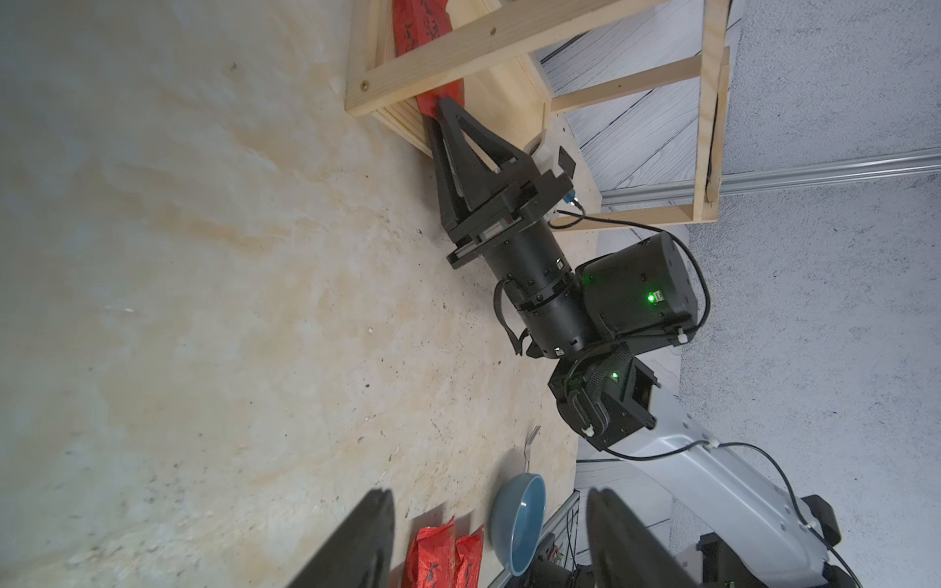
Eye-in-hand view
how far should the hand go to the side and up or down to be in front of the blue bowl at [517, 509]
0.046 meters to the right and 0.311 meters down in the gripper's frame.
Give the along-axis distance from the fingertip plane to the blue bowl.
That'd be 0.206 meters.
